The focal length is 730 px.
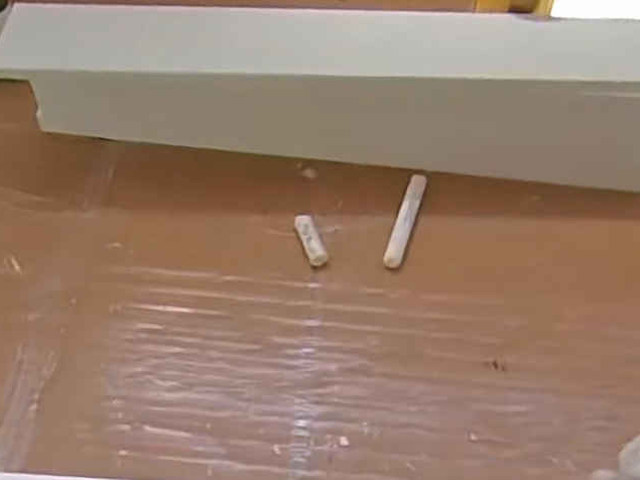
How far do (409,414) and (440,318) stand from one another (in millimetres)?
80

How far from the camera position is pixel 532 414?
46.9cm

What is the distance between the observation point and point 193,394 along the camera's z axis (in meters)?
0.47

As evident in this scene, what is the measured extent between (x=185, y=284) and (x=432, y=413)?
0.639 feet

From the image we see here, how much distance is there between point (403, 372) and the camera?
1.591 feet

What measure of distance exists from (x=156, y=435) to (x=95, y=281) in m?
0.13

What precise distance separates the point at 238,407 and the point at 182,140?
0.926ft

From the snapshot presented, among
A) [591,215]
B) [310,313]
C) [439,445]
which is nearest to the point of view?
[439,445]

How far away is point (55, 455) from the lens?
43.7cm

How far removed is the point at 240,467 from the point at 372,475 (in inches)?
3.13

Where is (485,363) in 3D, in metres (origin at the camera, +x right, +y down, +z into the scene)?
(0.112, 0.083, 0.493)

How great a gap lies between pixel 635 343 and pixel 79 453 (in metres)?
0.38

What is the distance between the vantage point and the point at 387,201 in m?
0.57

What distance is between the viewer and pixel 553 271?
1.781 feet

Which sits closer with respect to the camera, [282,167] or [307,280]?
[307,280]

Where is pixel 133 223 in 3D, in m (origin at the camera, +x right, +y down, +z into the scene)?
(-0.143, -0.013, 0.556)

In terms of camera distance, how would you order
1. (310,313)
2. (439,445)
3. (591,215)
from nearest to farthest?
(439,445) < (310,313) < (591,215)

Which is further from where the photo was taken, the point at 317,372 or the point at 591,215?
the point at 591,215

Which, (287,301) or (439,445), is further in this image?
(287,301)

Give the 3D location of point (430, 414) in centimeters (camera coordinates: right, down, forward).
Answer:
(7.1, 11.2, 46.6)

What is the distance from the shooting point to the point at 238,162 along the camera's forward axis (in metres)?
0.60

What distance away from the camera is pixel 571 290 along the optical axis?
536 millimetres

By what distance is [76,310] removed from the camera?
19.85 inches
